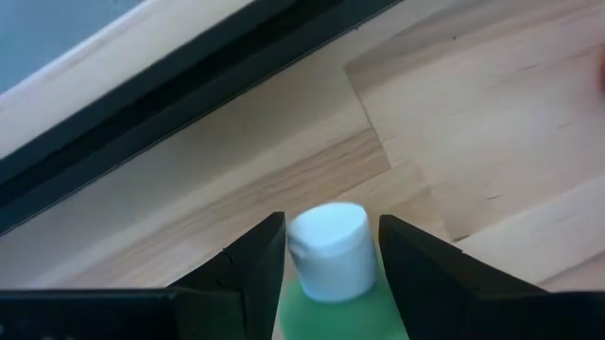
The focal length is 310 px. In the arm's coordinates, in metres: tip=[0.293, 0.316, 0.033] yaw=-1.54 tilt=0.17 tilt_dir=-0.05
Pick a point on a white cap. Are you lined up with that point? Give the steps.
White cap: pixel (329, 247)
Going straight down, the gripper lands at: (333, 226)
Error right in the image ≈ -0.002 m
Error up in the image ≈ -0.002 m
Image right, in the arm's axes = (cos(yaw), sin(yaw)) = (cos(-1.54), sin(-1.54)) = (0.031, -1.000)
Image up, in the arm's axes = (-sin(yaw), cos(yaw)) = (1.000, 0.031)
Move = error right × image right + error up × image up = -0.002 × (0.031, -1.000) + (-0.002) × (1.000, 0.031) = (-0.002, 0.002) m
Target = tip + move = (0.293, 0.316) + (-0.002, 0.002) = (0.291, 0.318) m
Length of the move = √((-0.002)² + 0.002²) = 0.003 m
Lined up (within 0.02 m)? 0.003 < 0.02, so yes
